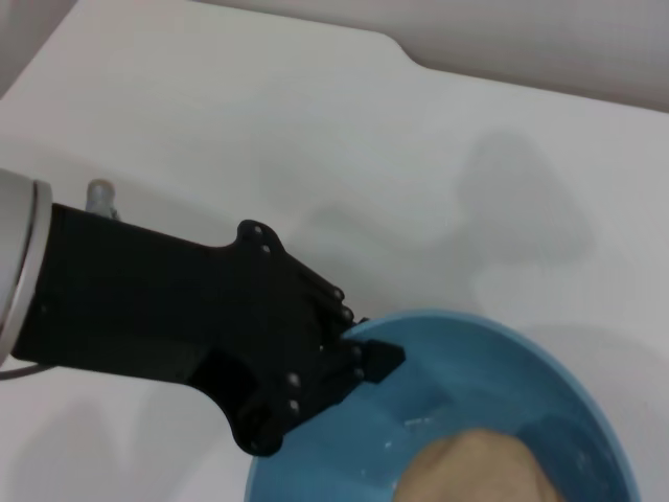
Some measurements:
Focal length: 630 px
Q: What depth would a depth sensor at the camera report for pixel [641, 338], in centimetres? Number only.
A: 34.0
Q: Which object lies further away from the lens, pixel [110, 174] or pixel [236, 317]?
A: pixel [110, 174]
Q: distance from camera to pixel [316, 215], in centimetres? Number only.
A: 45.3
Q: Not the pixel distance, the real one: how far is pixel [110, 174] from pixel [72, 274], in centimetres? Number only.
A: 37.1
